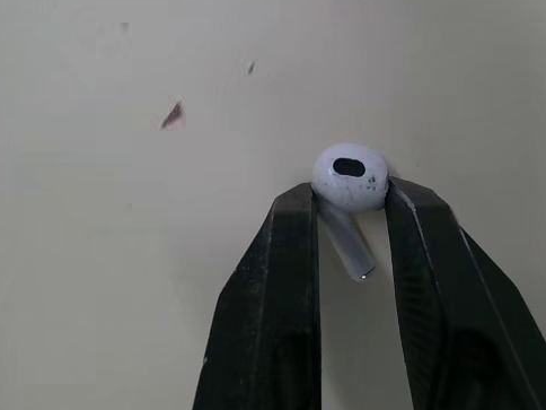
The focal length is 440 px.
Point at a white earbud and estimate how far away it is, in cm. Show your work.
Position in the image: (349, 172)
Opposite edges: (338, 254), (356, 145)
Apparent span = √((356 - 338)² + (254 - 145)²) = 110 px
Actual span ≈ 2.5 cm
Depth = focal length · actual span / apparent span = 440 · 2.5 / 110 = 10.0 cm
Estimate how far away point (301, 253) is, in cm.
7.1
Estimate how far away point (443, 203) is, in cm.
8.0
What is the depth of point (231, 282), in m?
0.069
